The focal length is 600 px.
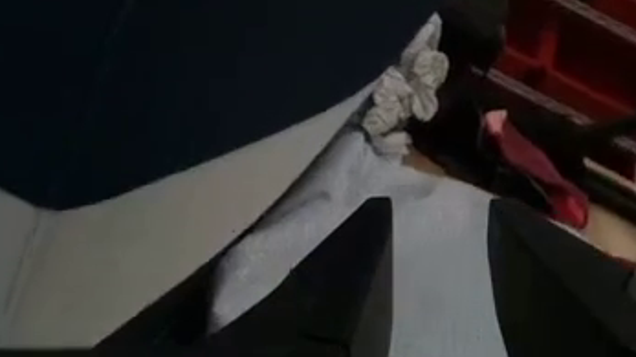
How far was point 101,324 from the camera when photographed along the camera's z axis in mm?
159

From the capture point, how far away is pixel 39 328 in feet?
0.428

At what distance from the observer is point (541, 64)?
1.839 meters

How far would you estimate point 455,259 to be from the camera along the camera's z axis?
32.1cm

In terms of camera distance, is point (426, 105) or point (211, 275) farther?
point (426, 105)

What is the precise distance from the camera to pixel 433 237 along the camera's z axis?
337mm

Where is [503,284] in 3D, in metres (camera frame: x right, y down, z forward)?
(0.030, 0.017, 0.094)

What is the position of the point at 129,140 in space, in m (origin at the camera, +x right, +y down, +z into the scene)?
(-0.033, -0.007, 0.109)

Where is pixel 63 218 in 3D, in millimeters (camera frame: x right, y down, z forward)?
(-44, 7, 110)

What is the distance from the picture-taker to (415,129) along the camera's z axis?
618 mm

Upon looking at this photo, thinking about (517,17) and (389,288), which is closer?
(389,288)

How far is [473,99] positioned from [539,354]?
55.9cm

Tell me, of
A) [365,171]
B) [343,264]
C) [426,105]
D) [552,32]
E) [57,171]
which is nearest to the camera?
[343,264]

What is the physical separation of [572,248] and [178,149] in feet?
0.257

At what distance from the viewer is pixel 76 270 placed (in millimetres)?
126

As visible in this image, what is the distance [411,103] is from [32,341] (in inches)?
17.71

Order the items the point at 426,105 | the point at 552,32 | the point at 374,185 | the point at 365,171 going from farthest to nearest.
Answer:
1. the point at 552,32
2. the point at 426,105
3. the point at 374,185
4. the point at 365,171

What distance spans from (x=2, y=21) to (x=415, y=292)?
0.238m

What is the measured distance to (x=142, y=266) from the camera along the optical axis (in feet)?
0.513

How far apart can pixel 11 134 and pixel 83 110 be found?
0.012 m

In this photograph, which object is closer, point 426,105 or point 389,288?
point 389,288

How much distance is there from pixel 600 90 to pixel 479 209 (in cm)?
183.0

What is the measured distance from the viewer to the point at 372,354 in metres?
0.078
